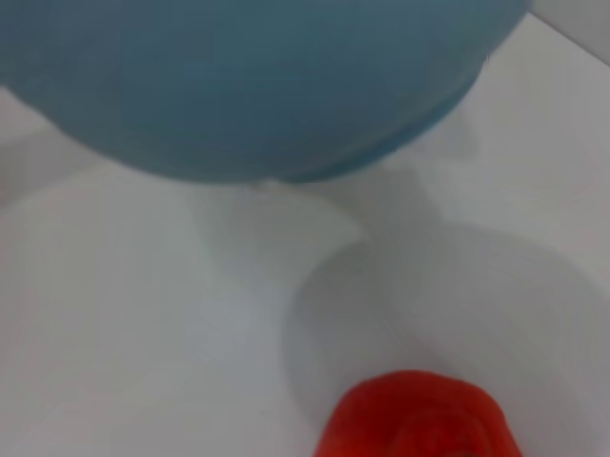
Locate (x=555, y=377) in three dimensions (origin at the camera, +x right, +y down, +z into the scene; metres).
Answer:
(0.105, 0.064, 0.251)

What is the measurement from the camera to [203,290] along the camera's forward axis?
0.959 ft

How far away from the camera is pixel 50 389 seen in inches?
10.11

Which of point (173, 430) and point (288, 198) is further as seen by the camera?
point (288, 198)

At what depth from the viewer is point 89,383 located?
0.259 m

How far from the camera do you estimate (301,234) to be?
1.040ft

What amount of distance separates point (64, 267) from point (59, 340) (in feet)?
0.150

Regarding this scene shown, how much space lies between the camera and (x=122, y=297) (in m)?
0.290

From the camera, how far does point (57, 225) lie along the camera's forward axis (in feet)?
1.066

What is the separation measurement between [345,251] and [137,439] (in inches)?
5.32

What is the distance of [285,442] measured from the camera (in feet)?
0.786

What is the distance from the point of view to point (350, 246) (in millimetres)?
311

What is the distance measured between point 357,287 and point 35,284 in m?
0.164

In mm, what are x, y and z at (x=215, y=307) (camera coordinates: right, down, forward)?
(-47, 38, 285)

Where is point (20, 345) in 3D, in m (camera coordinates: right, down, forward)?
(-0.136, 0.054, 0.272)

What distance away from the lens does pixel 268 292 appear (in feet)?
0.954

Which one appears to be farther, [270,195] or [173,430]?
[270,195]

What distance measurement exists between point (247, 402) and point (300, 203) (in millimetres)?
124

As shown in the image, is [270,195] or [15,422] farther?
[270,195]

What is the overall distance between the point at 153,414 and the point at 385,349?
0.106m
